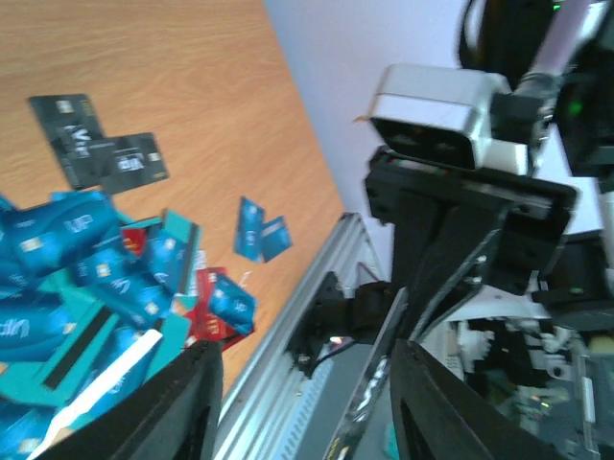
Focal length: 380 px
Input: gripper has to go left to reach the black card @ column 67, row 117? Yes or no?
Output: yes
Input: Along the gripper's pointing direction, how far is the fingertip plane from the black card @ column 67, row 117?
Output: About 10.8 in along the axis.
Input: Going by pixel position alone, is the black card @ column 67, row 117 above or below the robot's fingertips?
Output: In the frame, the black card @ column 67, row 117 is above the robot's fingertips.
